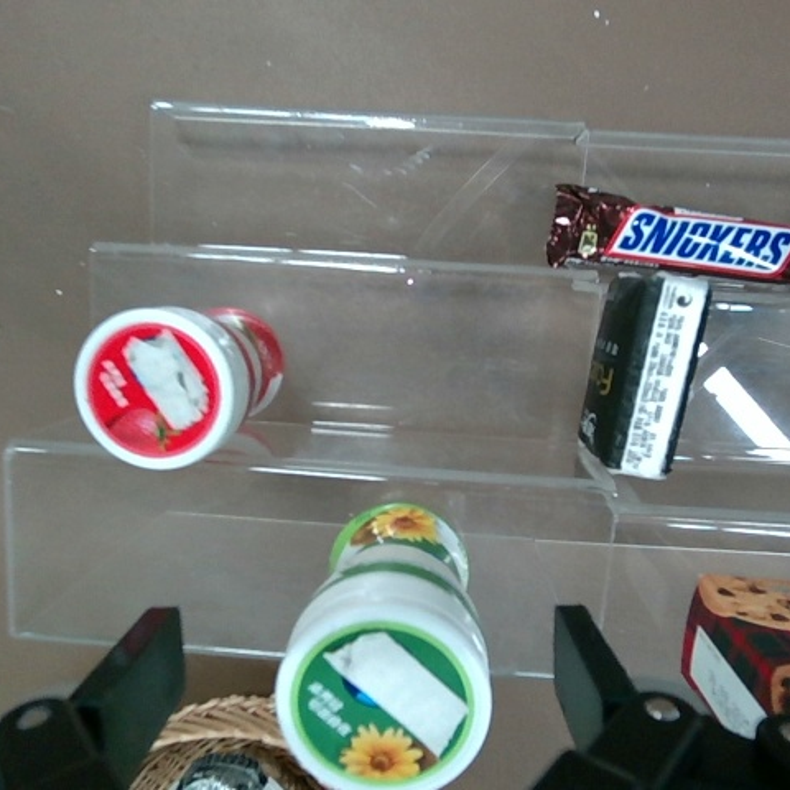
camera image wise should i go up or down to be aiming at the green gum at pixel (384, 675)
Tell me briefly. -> Should be down.
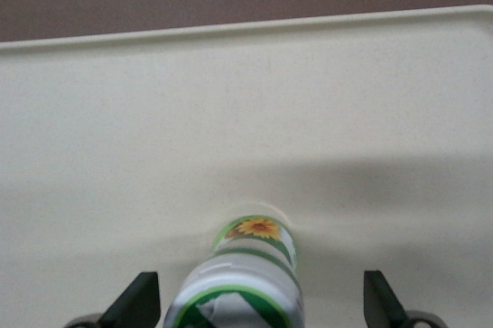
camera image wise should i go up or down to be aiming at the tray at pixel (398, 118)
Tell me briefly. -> Should be up.
